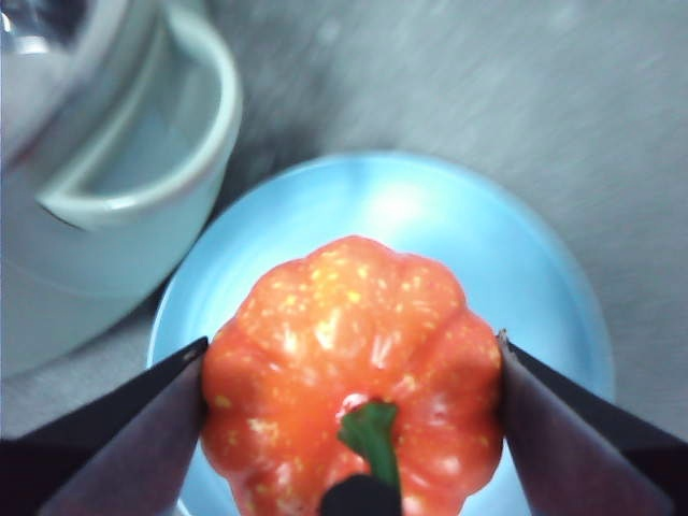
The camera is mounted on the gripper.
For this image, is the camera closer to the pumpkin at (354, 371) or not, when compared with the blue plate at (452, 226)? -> yes
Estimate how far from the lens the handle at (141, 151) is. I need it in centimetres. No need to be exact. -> Its depth is about 15 cm.
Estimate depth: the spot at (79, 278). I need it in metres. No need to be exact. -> Around 0.17 m.
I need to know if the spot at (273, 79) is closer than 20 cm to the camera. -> no
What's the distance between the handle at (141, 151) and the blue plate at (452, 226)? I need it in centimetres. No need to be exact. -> 16 cm or so.
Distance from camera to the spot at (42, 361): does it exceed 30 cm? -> no
